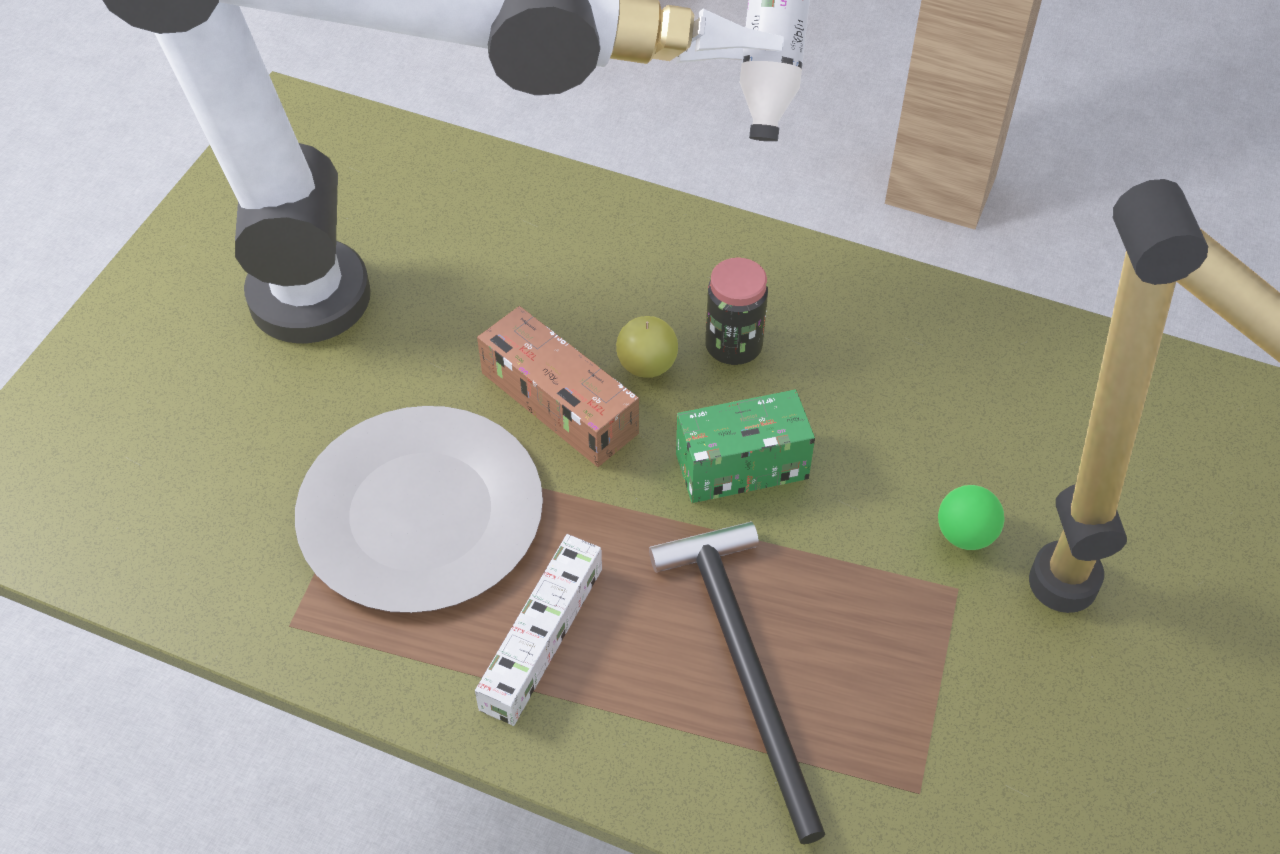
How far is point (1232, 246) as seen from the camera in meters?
2.98

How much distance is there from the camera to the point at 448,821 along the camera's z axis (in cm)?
227.1

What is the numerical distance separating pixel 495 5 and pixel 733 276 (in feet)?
1.29

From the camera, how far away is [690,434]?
155.1 cm

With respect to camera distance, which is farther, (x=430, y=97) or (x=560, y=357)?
(x=430, y=97)

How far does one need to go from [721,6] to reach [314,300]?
6.489ft

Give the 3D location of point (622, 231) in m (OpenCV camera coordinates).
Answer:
(-0.021, -0.239, 1.829)

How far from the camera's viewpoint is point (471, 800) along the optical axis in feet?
7.51

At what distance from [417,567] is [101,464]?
379 mm

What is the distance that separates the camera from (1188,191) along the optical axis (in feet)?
10.06

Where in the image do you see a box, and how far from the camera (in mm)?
[539,630], 1451 mm

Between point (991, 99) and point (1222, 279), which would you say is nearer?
point (1222, 279)

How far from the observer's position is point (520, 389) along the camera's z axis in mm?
1645

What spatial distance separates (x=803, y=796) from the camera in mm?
1370

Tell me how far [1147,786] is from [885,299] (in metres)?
0.63

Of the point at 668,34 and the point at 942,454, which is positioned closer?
the point at 668,34

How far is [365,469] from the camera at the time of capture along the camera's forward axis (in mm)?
1611

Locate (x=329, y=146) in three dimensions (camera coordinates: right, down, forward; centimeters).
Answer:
(-39.8, -35.9, 191.9)
